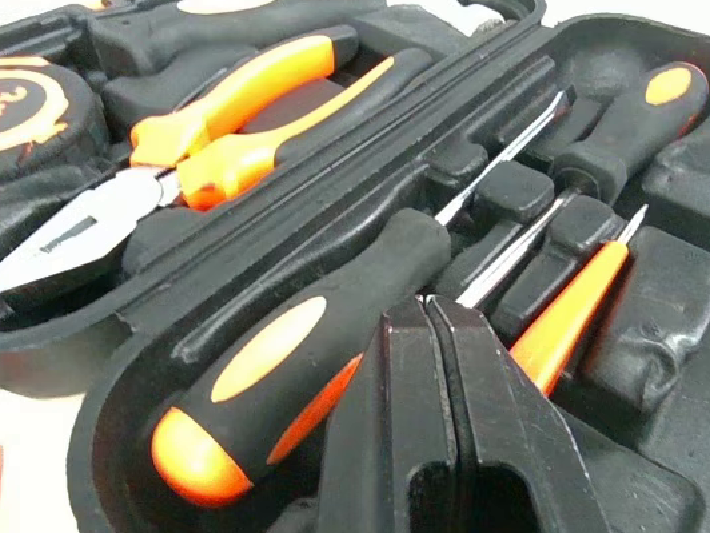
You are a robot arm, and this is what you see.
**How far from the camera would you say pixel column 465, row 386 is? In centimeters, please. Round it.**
6

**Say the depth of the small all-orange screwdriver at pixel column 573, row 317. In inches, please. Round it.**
4

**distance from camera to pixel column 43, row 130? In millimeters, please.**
151

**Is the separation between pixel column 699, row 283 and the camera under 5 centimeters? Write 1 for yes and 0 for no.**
0

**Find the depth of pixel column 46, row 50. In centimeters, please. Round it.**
19

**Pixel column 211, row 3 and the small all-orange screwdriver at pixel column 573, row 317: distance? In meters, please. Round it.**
0.17

